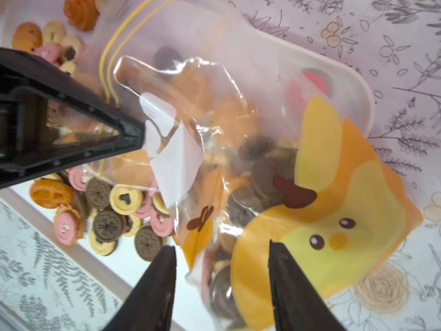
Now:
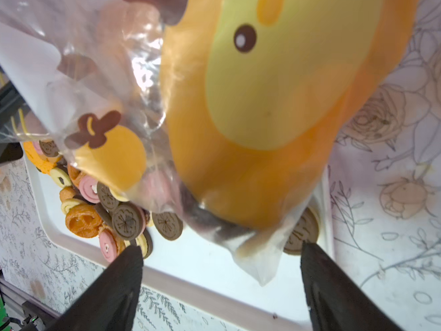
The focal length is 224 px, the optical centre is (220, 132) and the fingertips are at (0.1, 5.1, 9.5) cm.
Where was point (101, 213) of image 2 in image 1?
[80, 201]
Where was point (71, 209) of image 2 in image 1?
[44, 180]
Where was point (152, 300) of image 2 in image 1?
[83, 285]
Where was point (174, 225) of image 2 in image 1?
[154, 251]
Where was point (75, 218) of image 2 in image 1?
[46, 191]
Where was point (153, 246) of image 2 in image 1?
[116, 249]
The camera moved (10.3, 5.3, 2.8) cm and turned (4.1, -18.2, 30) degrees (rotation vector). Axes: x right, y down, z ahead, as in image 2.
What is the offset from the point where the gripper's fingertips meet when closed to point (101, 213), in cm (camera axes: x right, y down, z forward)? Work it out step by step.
In image 1: (80, 201)
Lens distortion: small
Without the rotation = (80, 201) rotated by (-4.1, 18.2, -30) degrees = (210, 250)
Parallax in x = 210 - 101 = 109 px
Pixels from centre = 210 - 220 = -10 px
Depth = (focal length * move right - pixels from centre * move ahead) / parallax = (224 * 10.3 - (-10) * 2.8) / 109 = (2307.2 - (-28)) / 109 = 2335.2 / 109 = 21.4 cm
Right of the camera: about -11.3 cm
Down from the camera: about 7.3 cm
From the fingertips = (right, down, depth) - fingertips = (-11.3, 7.3, 21.4) - (0.1, 5.1, 9.5) = (-11.4, 2.2, 11.9) cm
Between the fingers? no
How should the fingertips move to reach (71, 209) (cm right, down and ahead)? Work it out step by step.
In image 1: (44, 180)
Lens distortion: small
Without the rotation = (44, 180) rotated by (-4.1, 18.2, -30) degrees = (176, 244)
Parallax in x = 176 - 71 = 105 px
Pixels from centre = 176 - 220 = -44 px
Depth = (focal length * move right - pixels from centre * move ahead) / parallax = (224 * 10.3 - (-44) * 2.8) / 105 = (2307.2 - (-123.2)) / 105 = 2430.4 / 105 = 23.1 cm
Right of the camera: about -15.5 cm
Down from the camera: about 7.5 cm
From the fingertips = (right, down, depth) - fingertips = (-15.5, 7.5, 23.1) - (0.1, 5.1, 9.5) = (-15.6, 2.4, 13.6) cm
Between the fingers? no
